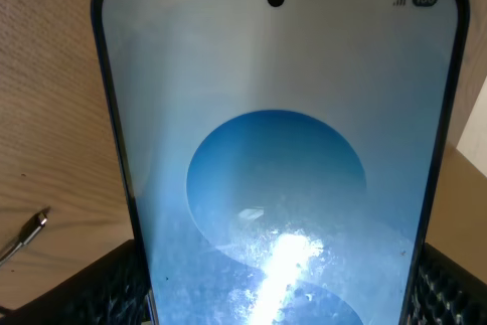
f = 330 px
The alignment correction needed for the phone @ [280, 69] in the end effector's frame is 0.001 metres right and 0.056 metres up.
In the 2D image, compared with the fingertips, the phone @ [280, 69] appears higher.
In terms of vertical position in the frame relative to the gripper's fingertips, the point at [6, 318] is further down.
